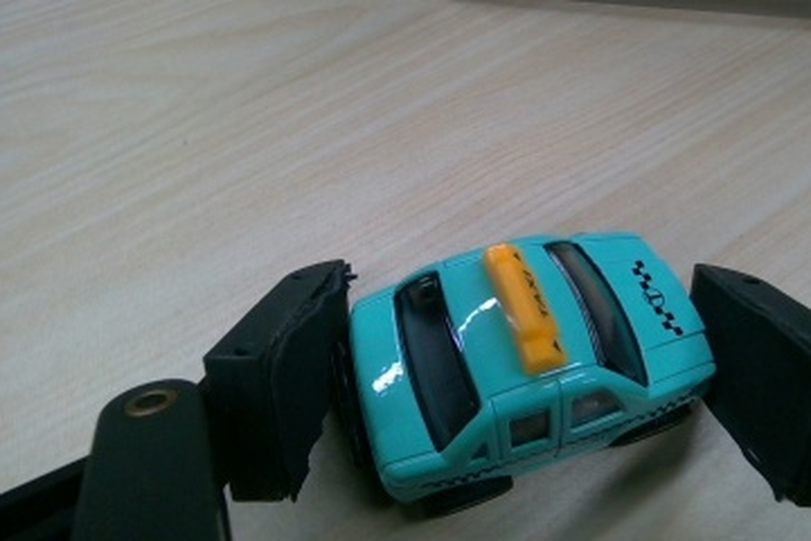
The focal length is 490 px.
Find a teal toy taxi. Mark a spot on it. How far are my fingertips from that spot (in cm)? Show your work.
Where the fingertips would meet: at (519, 298), depth ~ 11.2 cm
Teal toy taxi: at (530, 359), depth ~ 6.6 cm
Forward = object depth - fingertip depth = 6.6 - 11.2 = -4.6 cm
Right of the fingertips ~ -0.3 cm
Down from the fingertips ~ 0.6 cm
Distance = sqrt(forward**2 + right**2 + down**2) = sqrt((-4.6)**2 + (-0.3)**2 + 0.6**2) = 4.6 cm
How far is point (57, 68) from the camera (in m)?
0.148
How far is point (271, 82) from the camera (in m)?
0.146
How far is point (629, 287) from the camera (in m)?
0.079
